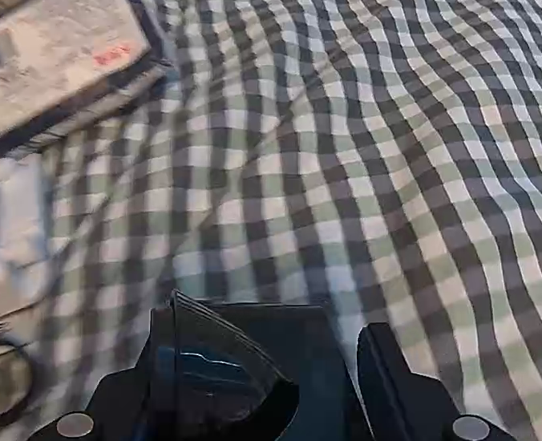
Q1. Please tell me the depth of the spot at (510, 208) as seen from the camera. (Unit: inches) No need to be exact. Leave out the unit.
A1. 7

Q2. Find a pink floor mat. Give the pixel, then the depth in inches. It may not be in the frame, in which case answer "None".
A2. None

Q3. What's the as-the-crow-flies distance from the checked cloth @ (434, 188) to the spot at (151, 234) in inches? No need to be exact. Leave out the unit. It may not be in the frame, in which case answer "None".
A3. 5

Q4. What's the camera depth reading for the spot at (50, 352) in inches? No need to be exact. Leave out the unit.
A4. 7

